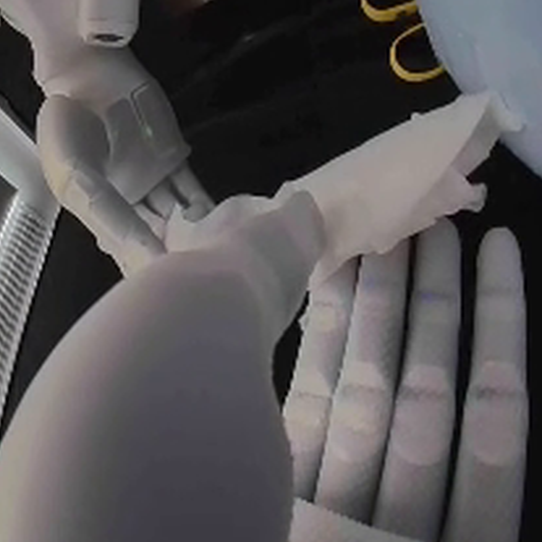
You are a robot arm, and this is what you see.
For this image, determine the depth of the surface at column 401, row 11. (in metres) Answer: 0.28
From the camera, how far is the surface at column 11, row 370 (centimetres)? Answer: 112
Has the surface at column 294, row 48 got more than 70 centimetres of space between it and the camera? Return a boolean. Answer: True
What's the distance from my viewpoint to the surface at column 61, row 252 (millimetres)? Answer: 1271
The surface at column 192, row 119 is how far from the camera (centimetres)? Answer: 113
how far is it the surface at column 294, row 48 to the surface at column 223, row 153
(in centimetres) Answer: 33
